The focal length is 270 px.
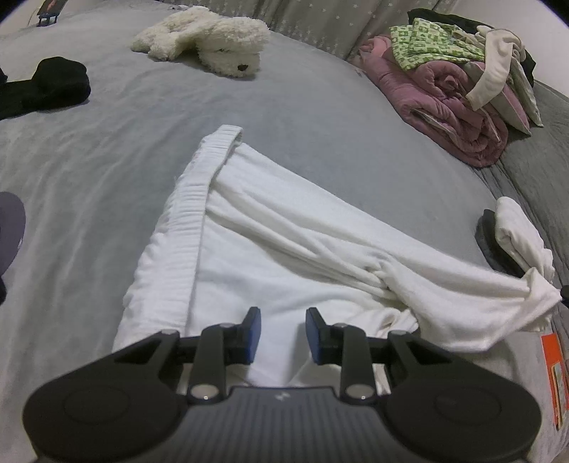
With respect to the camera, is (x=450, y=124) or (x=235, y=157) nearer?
(x=235, y=157)

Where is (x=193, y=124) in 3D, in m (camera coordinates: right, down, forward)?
(-0.095, -0.135, 0.251)

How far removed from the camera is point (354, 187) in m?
0.305

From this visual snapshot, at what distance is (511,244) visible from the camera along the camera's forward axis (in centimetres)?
35.3

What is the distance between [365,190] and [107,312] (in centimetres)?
29.9

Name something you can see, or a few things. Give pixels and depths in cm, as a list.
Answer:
- plush dog [213,39]: 32.0 cm
- grey bed [302,118]: 37.0 cm
- elastic waistband [192,214]: 16.6 cm

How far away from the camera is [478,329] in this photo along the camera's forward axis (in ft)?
0.595

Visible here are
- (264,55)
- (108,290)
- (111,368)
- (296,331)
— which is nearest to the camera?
(111,368)

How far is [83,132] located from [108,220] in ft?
0.393

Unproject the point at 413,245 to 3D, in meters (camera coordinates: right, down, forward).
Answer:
(0.125, -0.006, 0.231)

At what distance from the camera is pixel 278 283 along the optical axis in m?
0.176

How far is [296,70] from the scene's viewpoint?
0.554m

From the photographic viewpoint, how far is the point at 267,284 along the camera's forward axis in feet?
0.567

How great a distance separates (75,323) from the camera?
111 mm

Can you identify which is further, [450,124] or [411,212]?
[450,124]

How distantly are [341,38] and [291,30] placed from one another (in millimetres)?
401

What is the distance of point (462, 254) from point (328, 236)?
0.926 feet

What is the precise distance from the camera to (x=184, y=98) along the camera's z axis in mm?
278
